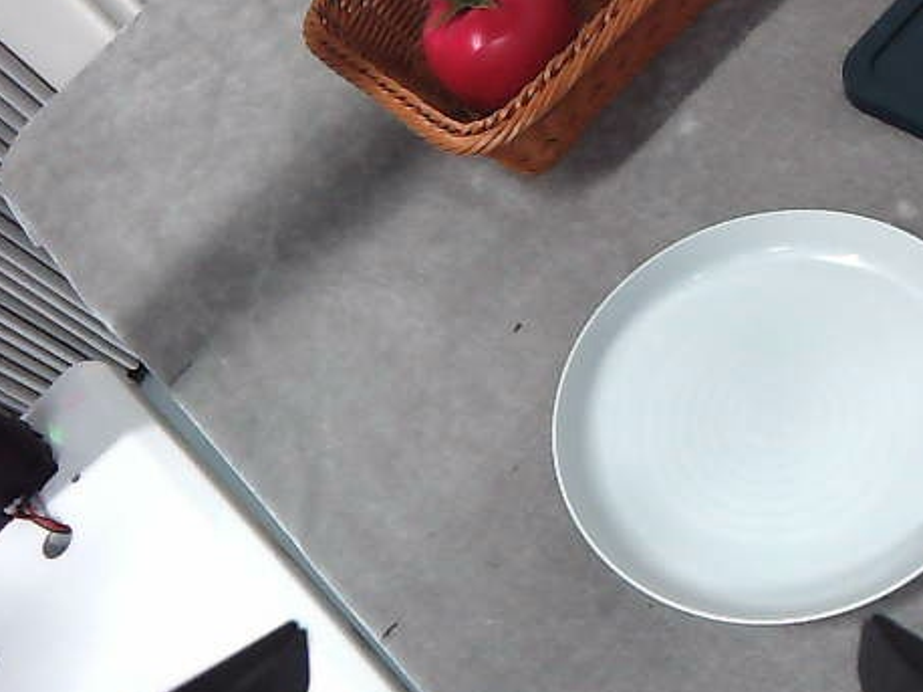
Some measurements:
To get my fingers lined up with the plate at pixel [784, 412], which way and how far do I move sideways? Answer: right: 0.084 metres
To get my fingers lined up with the tomato, which way and how far do I move sideways? Answer: left: 0.042 metres
To get my fingers lined up with the basket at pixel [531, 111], which way and how far do I move sideways? Answer: left: 0.025 metres
What is the vertical displacement of the basket from the gripper axis in the tool frame? Answer: up: 0.056 metres
Please tell me how far I should go up or down in the gripper's own frame to center on the tomato. Answer: up: 0.092 metres
how far away is the basket from the camera in this shot Answer: about 0.427 metres
